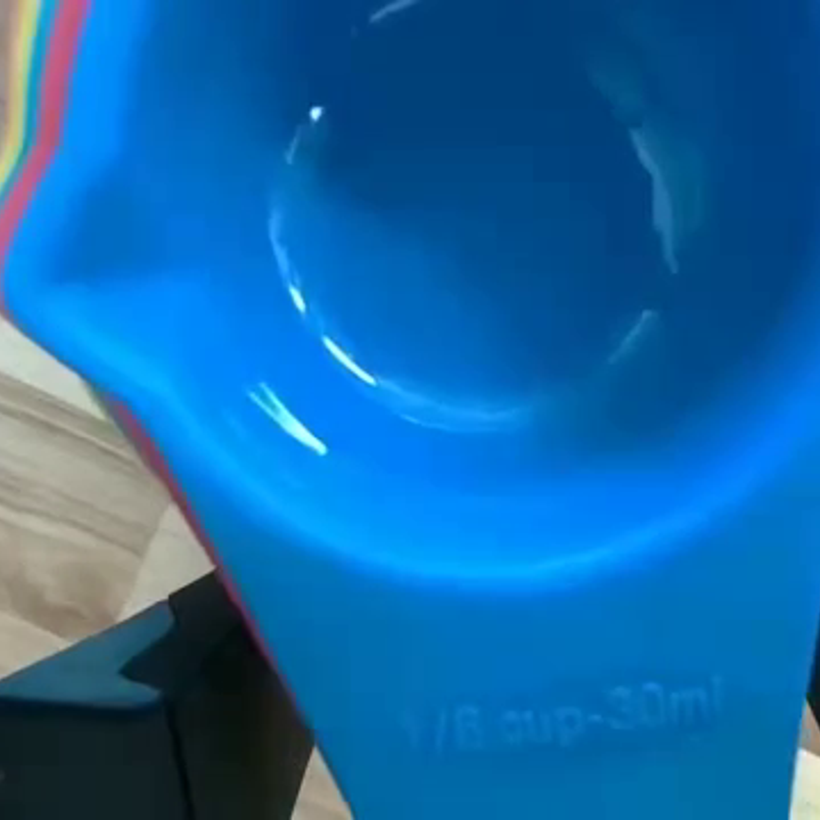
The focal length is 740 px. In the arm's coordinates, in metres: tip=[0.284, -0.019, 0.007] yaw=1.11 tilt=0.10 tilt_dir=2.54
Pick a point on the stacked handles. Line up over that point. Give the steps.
Stacked handles: pixel (543, 682)
Going straight down, the gripper lands at: (569, 545)
Offset right in the image ≈ -0.008 m
Offset up in the image ≈ 0.009 m (measured in the arm's xy plane; from this camera angle, the point appears below the landing spot)
Image right, in the arm's axes = (cos(yaw), sin(yaw)) = (cos(1.11), sin(1.11)) = (0.445, 0.896)
Image up, in the arm's axes = (-sin(yaw), cos(yaw)) = (-0.896, 0.445)
Move = offset right × image right + offset up × image up = -0.008 × (0.445, 0.896) + 0.009 × (-0.896, 0.445) = (-0.012, -0.003) m
Goal = tip + move = (0.284, -0.019) + (-0.012, -0.003) = (0.272, -0.022) m
Length of the move = √((-0.012)² + (-0.003)²) = 0.012 m
Lined up before the move (within 0.02 m)? 0.012 < 0.02, so yes
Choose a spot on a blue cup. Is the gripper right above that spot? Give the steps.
Blue cup: pixel (477, 297)
Going straight down, the gripper lands at: (569, 545)
Offset right in the image ≈ -0.013 m
Offset up in the image ≈ 0.036 m
Image right, in the arm's axes = (cos(yaw), sin(yaw)) = (cos(1.11), sin(1.11)) = (0.445, 0.896)
Image up, in the arm's axes = (-sin(yaw), cos(yaw)) = (-0.896, 0.445)
Move = offset right × image right + offset up × image up = -0.013 × (0.445, 0.896) + 0.036 × (-0.896, 0.445) = (-0.038, 0.004) m
Goal = tip + move = (0.284, -0.019) + (-0.038, 0.004) = (0.246, -0.015) m
Length of the move = √((-0.038)² + 0.004²) = 0.038 m
Lined up (within 0.02 m)? 0.038 ≥ 0.02, so no
